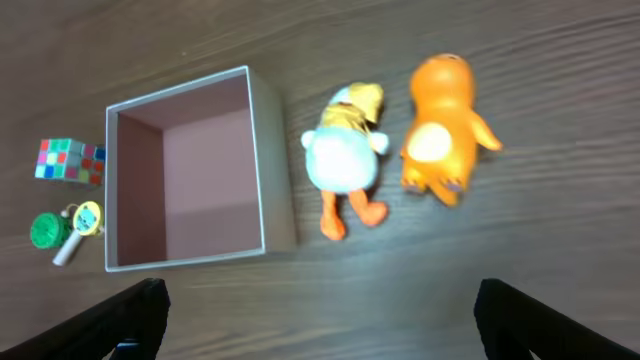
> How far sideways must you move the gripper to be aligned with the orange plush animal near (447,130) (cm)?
11.5 cm right.
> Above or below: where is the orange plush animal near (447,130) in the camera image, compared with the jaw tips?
Above.
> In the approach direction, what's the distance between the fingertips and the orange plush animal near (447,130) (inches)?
~8.2 in.
